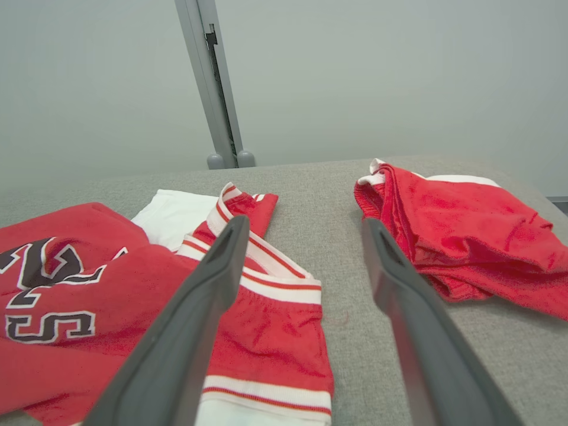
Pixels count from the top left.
Of the garment at (80,284) and the spot at (13,157), which lies nearer to the camera?

the garment at (80,284)

how far behind the spot at (274,392), depth-wise, is the spot at (132,214)?

16.1 cm

In three-dimensional space, how far apart are the garment at (80,284) and the spot at (526,376)?

28.1 cm

Please determine whether the spot at (355,271) is closer to the camera than the spot at (468,249). True or false?

false

Kindly provide the distance between the spot at (274,392) and the spot at (13,157).

85.3 cm

